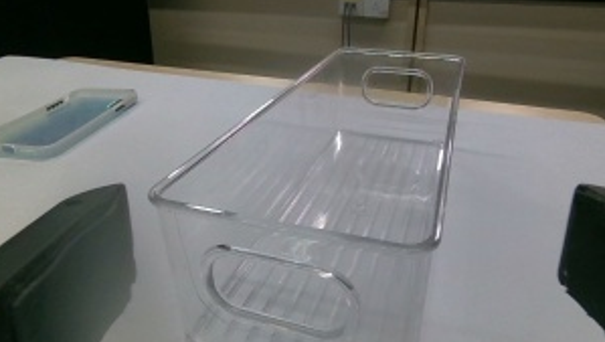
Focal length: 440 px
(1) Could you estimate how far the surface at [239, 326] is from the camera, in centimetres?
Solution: 17.2 centimetres
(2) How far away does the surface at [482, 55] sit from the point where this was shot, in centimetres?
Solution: 145.1 centimetres
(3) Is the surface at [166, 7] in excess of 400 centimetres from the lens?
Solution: No
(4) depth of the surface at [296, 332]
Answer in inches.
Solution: 6.4 inches
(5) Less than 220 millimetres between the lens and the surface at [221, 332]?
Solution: Yes
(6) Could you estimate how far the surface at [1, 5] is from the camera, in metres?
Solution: 1.049 metres
